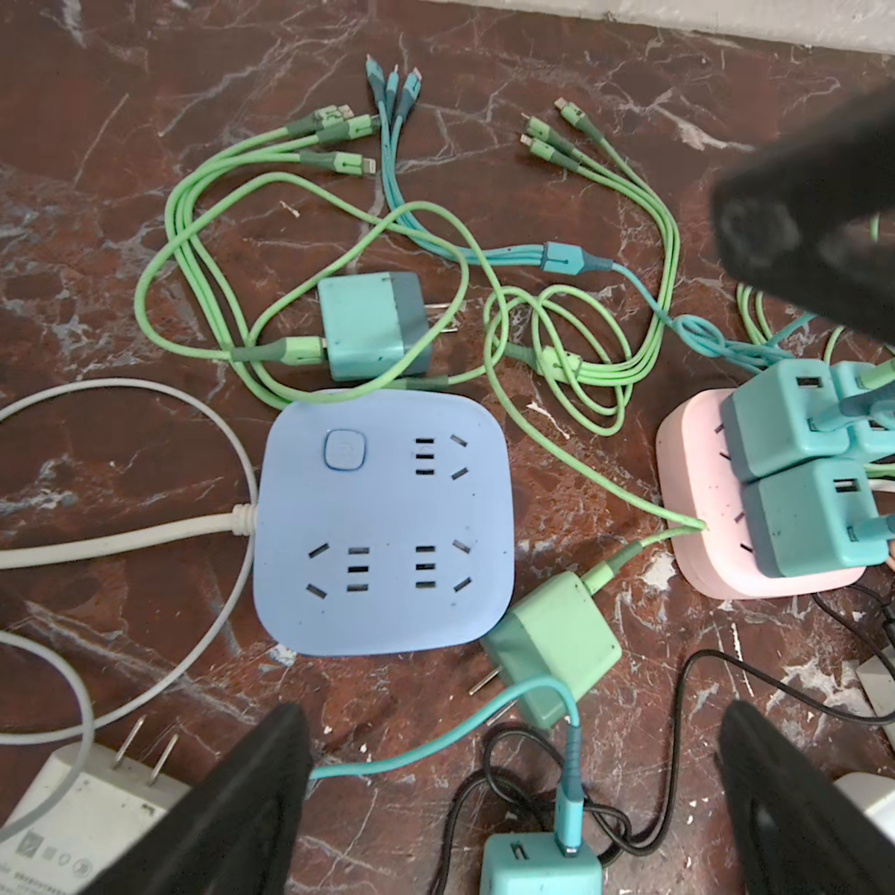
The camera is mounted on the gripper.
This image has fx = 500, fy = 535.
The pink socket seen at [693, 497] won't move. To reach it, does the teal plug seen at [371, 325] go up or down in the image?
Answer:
down
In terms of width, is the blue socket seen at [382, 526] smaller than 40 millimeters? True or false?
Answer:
false
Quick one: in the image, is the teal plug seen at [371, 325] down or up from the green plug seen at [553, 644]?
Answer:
up
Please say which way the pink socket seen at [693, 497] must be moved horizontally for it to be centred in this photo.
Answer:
left
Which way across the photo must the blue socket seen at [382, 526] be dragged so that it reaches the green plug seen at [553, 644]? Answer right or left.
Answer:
right
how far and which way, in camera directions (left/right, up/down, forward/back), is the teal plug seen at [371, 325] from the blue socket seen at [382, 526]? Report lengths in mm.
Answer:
left 12 / up 79 / forward 28
